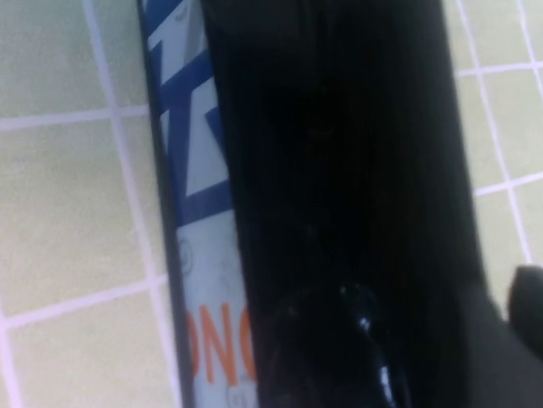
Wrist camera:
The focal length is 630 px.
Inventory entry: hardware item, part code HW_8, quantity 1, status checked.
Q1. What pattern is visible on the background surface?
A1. The background surface bears a grid of pale, pinkish-white lines.

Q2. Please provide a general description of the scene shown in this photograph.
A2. A long, dark, glossy object with a printed strip along its left side occupies the centre of a close, somewhat blurred view. It lies over a pale beige surface divided by light lines, and a blurred dark shape intrudes at the lower right edge.

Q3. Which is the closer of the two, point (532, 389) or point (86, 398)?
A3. Point (532, 389).

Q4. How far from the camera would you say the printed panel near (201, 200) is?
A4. Around 16 cm.

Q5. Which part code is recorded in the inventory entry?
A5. The recorded part code is HW_8.

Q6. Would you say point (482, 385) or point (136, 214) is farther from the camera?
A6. Point (136, 214).

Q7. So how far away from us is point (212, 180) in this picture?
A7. Around 15 cm.

